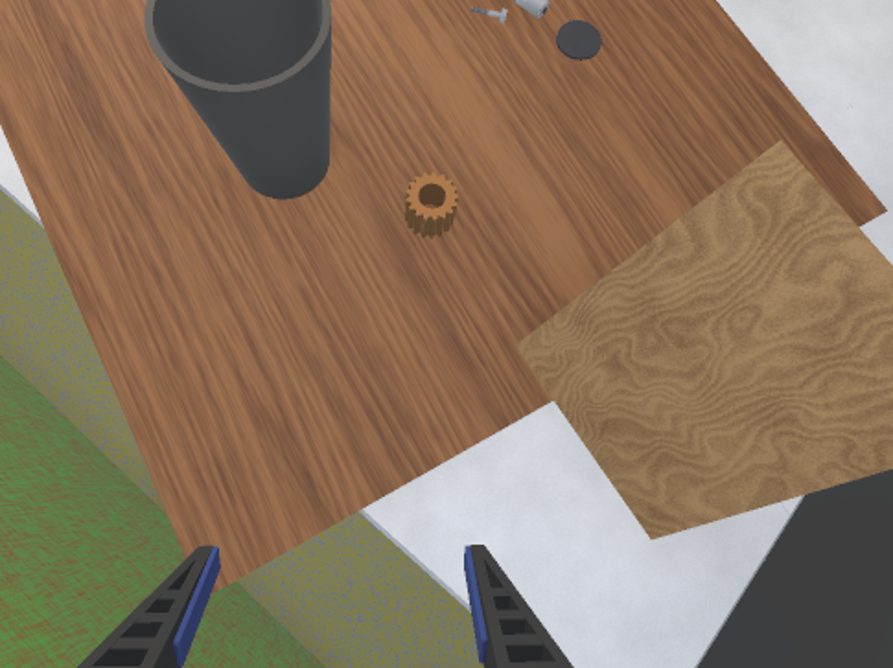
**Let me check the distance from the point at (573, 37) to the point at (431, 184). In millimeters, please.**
roughly 134 mm

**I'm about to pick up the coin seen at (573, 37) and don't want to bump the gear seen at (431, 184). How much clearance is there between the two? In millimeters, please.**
roughly 114 mm

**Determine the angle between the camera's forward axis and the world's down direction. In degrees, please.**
roughly 16°

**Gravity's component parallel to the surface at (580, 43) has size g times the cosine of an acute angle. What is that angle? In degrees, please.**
roughly 90°

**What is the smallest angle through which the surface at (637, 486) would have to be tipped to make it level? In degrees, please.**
roughly 57°

